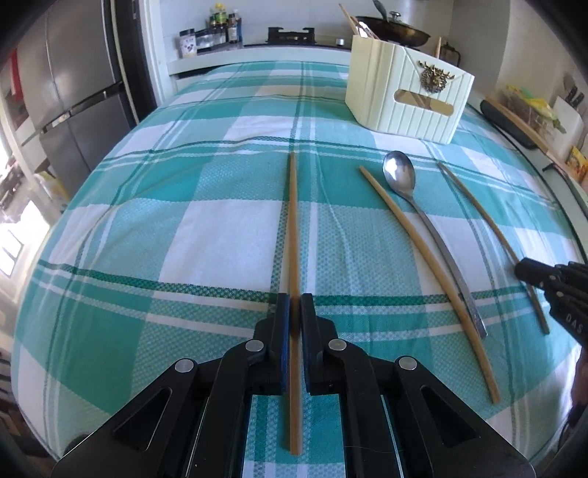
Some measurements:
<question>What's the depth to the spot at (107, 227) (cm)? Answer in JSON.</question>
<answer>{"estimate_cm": 15}</answer>
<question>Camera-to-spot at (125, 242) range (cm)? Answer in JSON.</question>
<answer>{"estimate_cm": 15}</answer>
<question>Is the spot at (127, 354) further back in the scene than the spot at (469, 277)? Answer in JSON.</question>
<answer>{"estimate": false}</answer>
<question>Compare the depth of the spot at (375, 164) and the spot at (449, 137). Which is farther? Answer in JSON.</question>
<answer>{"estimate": "spot at (449, 137)"}</answer>
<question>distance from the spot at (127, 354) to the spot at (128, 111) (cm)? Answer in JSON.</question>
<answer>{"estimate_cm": 87}</answer>
